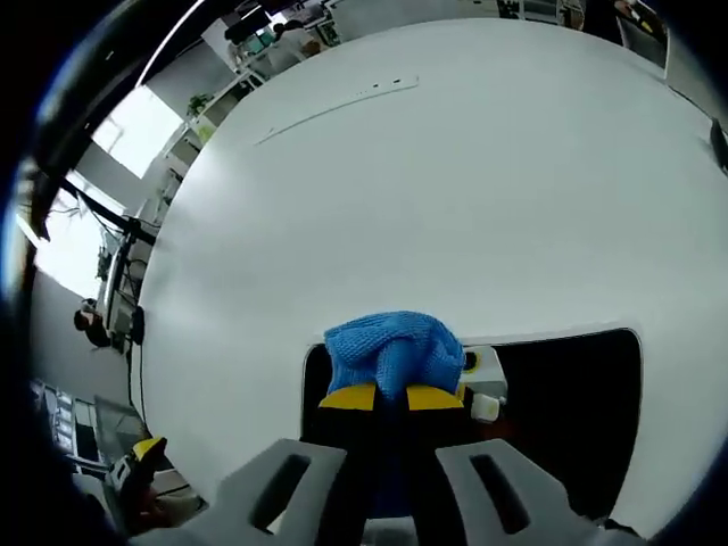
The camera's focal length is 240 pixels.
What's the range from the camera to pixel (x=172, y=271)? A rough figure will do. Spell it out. thirty-two centimetres
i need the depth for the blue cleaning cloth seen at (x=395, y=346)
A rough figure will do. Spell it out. ten centimetres
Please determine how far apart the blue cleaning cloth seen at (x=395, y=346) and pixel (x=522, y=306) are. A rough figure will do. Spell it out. eight centimetres
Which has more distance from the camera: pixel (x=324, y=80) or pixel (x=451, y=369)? pixel (x=324, y=80)
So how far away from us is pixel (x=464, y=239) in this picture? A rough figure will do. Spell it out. fifteen centimetres
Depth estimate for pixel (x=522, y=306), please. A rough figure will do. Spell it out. thirteen centimetres
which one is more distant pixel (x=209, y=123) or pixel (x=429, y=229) pixel (x=209, y=123)
